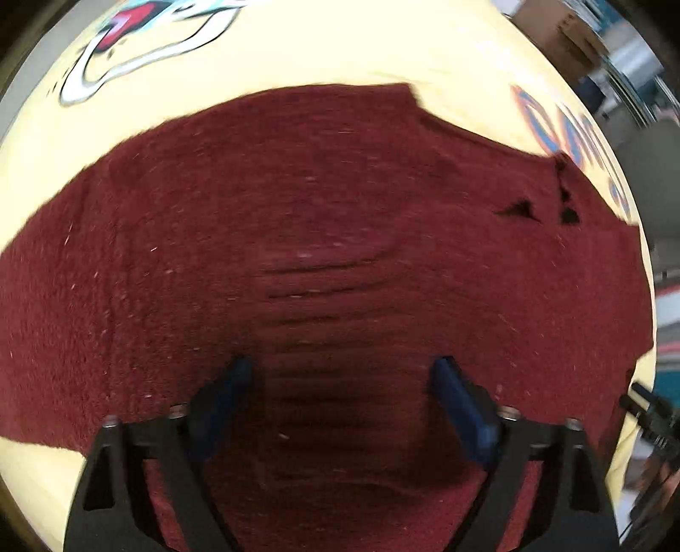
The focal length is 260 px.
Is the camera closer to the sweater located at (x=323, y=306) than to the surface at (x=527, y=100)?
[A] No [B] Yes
B

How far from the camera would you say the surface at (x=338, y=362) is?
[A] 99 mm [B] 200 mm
A

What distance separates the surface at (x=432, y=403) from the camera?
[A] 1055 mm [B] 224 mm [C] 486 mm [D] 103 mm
D

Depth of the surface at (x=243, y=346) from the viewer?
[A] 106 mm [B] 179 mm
A

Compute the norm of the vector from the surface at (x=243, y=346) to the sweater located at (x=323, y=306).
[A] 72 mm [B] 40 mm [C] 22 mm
B

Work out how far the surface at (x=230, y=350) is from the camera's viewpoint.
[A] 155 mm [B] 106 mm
B

